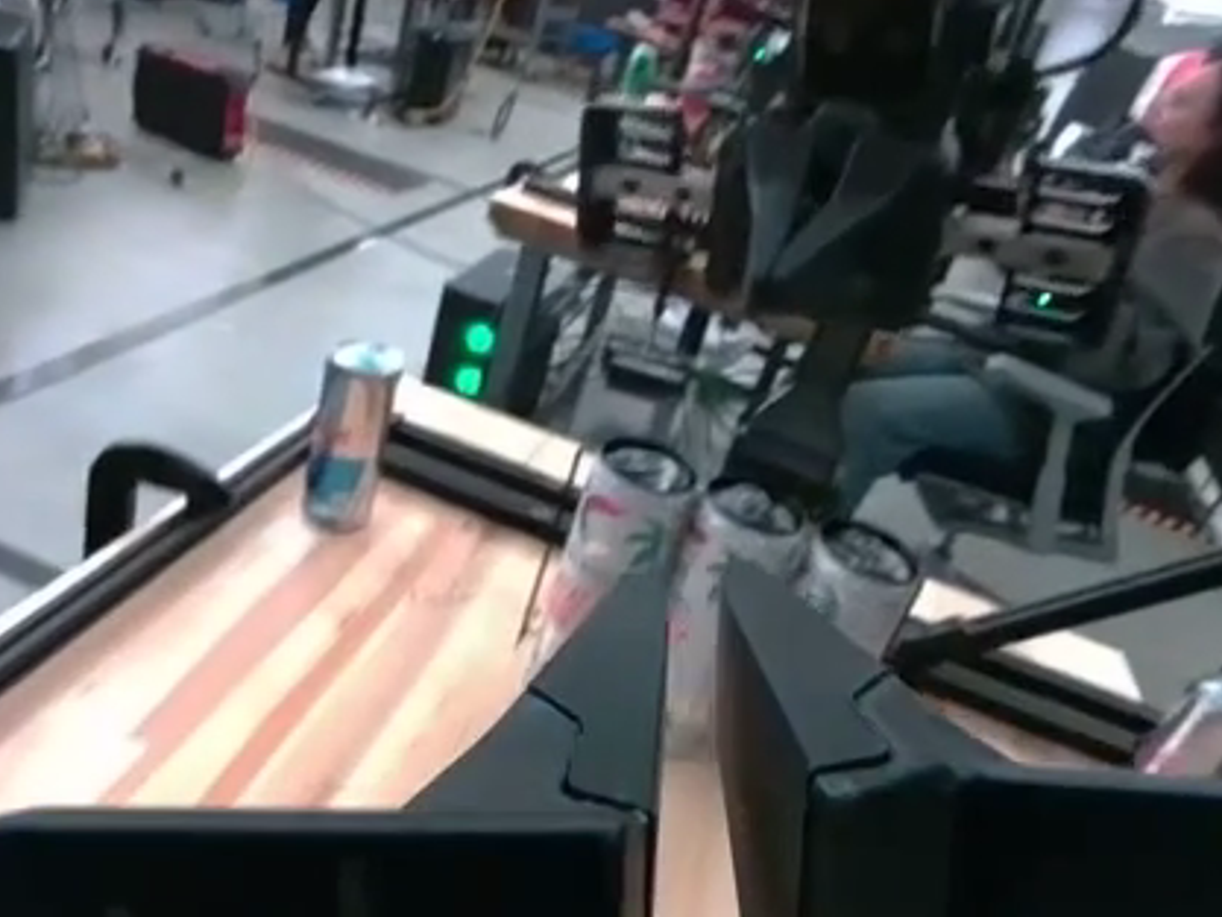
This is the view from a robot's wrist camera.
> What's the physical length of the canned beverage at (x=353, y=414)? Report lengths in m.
0.144 metres.
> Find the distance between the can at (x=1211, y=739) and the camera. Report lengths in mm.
584 millimetres.
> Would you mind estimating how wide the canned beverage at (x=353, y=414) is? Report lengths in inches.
2.0 inches.
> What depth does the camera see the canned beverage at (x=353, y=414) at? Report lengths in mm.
675 millimetres.
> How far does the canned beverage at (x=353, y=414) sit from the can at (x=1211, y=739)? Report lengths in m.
0.598 metres.
